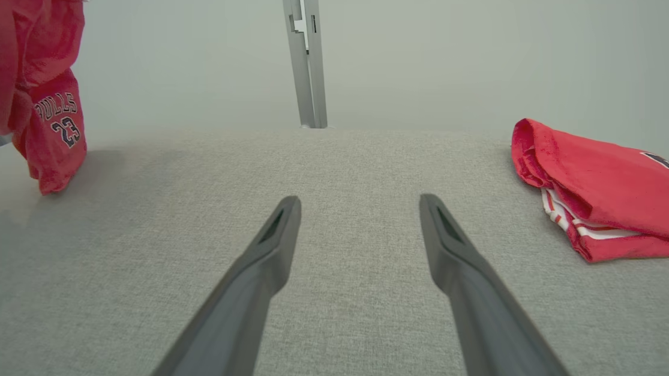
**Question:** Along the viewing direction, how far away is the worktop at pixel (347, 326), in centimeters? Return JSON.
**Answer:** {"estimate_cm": 19.8}

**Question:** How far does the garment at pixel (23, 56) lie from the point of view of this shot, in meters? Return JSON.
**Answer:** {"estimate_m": 0.254}

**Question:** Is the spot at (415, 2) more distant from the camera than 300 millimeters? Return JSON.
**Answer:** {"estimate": true}

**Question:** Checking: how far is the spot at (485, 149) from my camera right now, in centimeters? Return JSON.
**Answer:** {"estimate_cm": 38.5}

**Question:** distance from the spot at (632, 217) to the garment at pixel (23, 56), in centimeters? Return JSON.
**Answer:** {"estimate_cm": 54.1}

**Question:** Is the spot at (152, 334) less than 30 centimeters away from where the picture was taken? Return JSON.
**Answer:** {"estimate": true}

